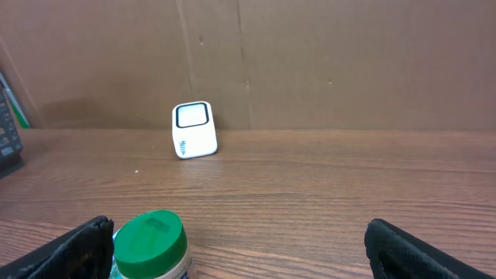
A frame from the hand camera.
Q: Do I correct left or right to get aligned with the jar at (152,250)?
A: left
Q: What is the depth gap between the gripper fingertips and the jar at (152,250), along the approach direction only? No need to be exact.
A: roughly 3 inches
